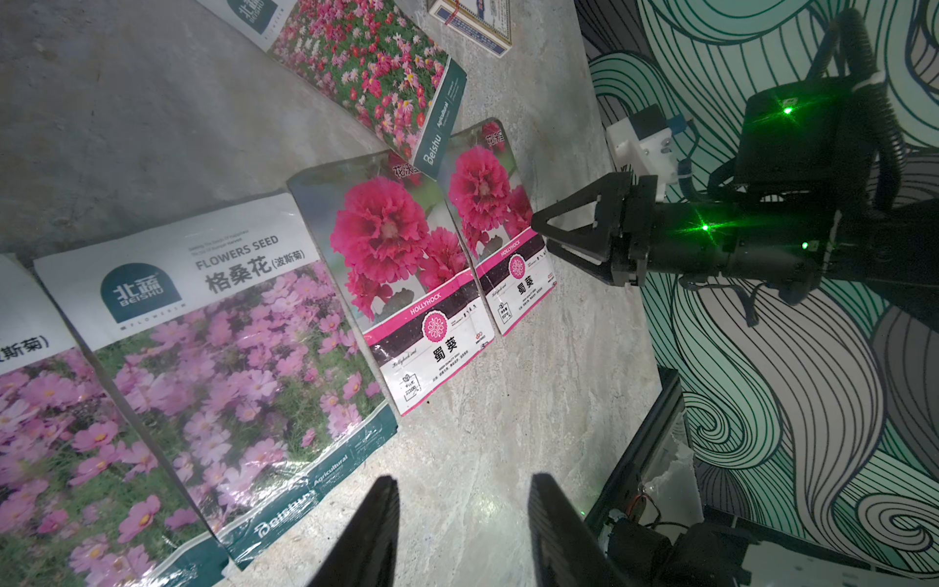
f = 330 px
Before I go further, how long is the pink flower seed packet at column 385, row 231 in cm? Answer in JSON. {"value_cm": 17.5}
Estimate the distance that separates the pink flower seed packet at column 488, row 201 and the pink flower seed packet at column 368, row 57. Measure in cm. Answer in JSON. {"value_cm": 14.4}
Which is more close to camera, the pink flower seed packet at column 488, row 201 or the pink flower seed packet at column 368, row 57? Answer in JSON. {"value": "pink flower seed packet at column 368, row 57"}
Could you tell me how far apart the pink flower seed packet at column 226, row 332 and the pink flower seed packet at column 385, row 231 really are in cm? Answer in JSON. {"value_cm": 11.8}
